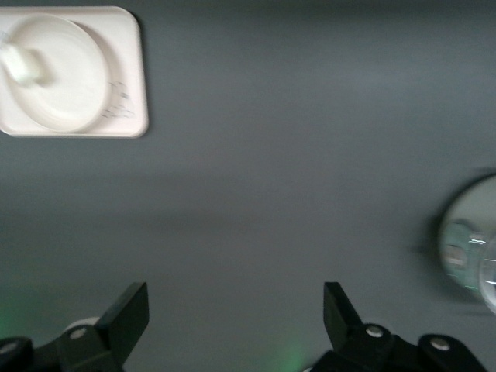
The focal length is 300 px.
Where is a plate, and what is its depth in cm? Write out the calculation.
Position in the image: (67, 101)
Opposite edges: (58, 16), (58, 131)
Size in the image = 131 - 16 = 115 px
Actual size ≈ 20.0 cm
Distance = focal length · actual size / size in the image = 300 · 20.0 / 115 = 52.2 cm
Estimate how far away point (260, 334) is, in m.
0.687
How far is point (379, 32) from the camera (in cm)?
49.0
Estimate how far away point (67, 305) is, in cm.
70.4
